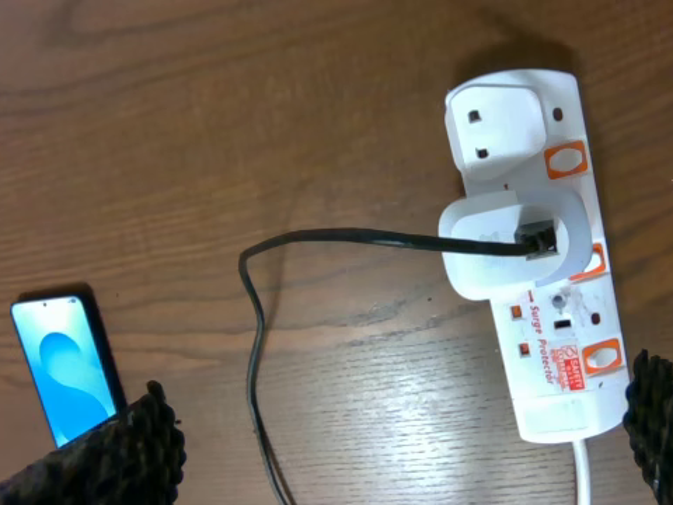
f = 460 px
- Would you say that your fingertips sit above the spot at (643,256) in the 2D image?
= no
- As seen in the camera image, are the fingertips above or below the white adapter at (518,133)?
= below
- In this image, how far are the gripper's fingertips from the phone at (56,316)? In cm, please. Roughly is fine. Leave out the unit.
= 35
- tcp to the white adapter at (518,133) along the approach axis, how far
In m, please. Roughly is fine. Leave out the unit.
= 0.16
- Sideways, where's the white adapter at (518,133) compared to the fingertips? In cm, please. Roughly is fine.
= right 6
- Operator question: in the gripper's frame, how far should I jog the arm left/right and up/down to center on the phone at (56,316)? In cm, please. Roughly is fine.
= left 25, then down 12
